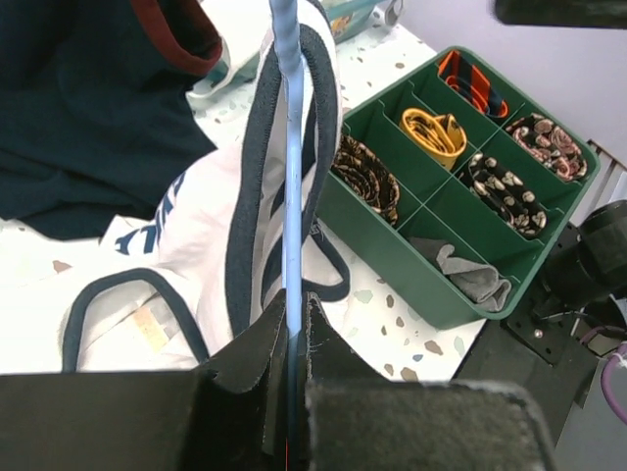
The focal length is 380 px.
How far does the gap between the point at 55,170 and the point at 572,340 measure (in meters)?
0.536

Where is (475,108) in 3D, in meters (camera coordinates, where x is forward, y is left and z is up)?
(0.464, -0.190, 0.159)

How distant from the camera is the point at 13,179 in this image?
308 millimetres

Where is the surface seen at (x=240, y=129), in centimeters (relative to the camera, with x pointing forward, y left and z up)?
(44.6, 9.3, 12.8)

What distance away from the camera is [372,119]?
0.431 m

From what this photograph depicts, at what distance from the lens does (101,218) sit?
1.094 feet

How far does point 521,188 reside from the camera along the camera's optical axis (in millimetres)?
417

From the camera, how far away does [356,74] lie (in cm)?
54.4

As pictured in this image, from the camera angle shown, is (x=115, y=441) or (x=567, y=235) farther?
(x=567, y=235)

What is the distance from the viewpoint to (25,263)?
12.67 inches

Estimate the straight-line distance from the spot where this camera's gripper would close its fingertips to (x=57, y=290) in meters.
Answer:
0.217

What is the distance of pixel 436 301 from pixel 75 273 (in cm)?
29.9

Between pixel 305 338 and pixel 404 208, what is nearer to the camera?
pixel 305 338

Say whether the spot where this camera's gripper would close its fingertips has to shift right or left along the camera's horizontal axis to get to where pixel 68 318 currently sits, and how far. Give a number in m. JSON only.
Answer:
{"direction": "left", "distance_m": 0.169}

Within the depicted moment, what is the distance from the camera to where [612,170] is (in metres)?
0.588

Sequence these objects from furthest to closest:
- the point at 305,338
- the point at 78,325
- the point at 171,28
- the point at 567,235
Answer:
the point at 567,235 > the point at 171,28 > the point at 78,325 > the point at 305,338

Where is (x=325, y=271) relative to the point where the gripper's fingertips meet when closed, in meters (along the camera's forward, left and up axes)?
(0.220, -0.014, -0.007)

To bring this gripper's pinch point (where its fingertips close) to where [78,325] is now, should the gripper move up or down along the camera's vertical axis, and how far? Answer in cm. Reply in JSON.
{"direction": "down", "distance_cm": 3.5}

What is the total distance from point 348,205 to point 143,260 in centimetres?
18.0

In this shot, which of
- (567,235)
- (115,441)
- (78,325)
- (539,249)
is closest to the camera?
(115,441)

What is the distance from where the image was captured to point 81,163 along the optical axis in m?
0.311

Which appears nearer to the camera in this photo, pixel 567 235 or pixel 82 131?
pixel 82 131

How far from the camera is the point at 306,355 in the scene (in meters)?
0.086

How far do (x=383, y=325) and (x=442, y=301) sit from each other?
0.067 meters

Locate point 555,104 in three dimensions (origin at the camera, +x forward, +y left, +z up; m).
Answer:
(0.607, -0.379, 0.215)

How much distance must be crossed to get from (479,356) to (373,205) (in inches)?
7.46

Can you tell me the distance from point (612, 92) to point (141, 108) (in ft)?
2.066
